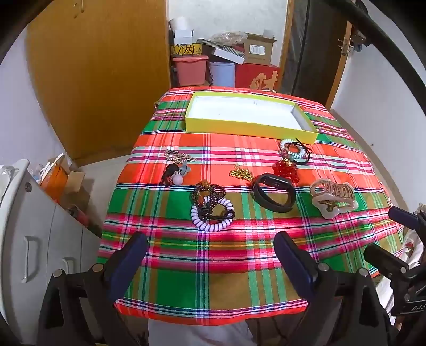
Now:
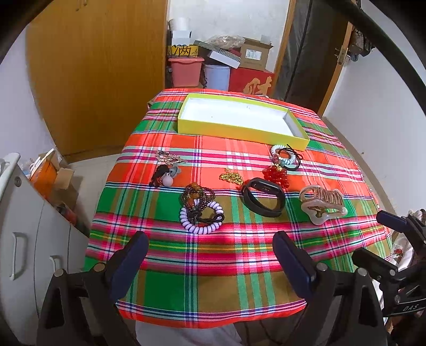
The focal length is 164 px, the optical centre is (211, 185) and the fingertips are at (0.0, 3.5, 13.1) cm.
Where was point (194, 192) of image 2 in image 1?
[204, 190]
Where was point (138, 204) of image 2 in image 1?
[149, 204]
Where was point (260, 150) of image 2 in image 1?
[269, 145]
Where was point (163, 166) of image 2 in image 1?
[172, 165]
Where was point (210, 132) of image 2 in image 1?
[218, 129]
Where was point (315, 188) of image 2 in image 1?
[326, 182]
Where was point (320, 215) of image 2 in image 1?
[331, 209]
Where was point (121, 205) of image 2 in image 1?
[132, 205]
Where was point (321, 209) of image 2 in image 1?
[332, 203]
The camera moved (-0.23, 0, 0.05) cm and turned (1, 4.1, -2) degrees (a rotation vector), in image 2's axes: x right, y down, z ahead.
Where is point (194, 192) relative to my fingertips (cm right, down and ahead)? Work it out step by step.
In image 1: (204, 190)
Lens distortion: small
With the camera's turn undone = (204, 190) rotated by (-1, -4.1, 2) degrees = (192, 192)
Parallax in x = 192 - 194 = -2 px, too small to triangulate
Estimated depth ≈ 21.8 cm
Right of the camera = (x - centre x) * depth / focal length = (194 - 211) * 21.8 / 164 = -2.3 cm
Down from the camera = (y - centre y) * depth / focal length = (192 - 185) * 21.8 / 164 = 0.9 cm
From the fingertips = (right, down, depth) - fingertips = (-2.3, 0.9, 21.8) - (0.0, 3.5, 13.1) = (-2.3, -2.6, 8.7) cm
Is that point where the fingertips would close? no
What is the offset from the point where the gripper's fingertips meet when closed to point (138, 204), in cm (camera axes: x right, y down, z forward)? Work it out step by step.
In image 1: (149, 204)
Lens distortion: small
With the camera's turn undone = (149, 204) rotated by (-1, -4.1, 2) degrees = (134, 205)
Parallax in x = 134 - 138 = -4 px, too small to triangulate
Estimated depth ≈ 20.6 cm
Right of the camera ≈ -9.9 cm
Down from the camera ≈ 2.6 cm
From the fingertips = (right, down, depth) - fingertips = (-9.9, 2.6, 20.6) - (0.0, 3.5, 13.1) = (-9.9, -0.9, 7.5) cm
Is that point where the fingertips would close? no
